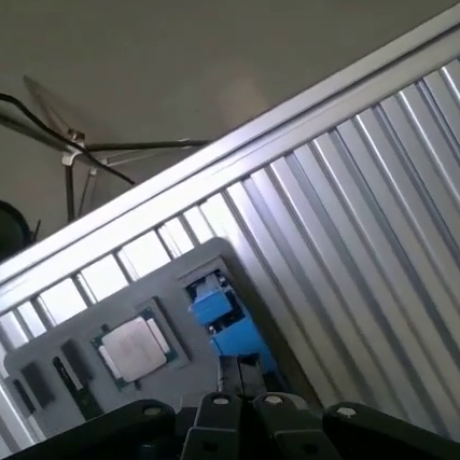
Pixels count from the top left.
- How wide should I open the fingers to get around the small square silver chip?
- approximately 0.044 metres
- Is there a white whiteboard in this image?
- no
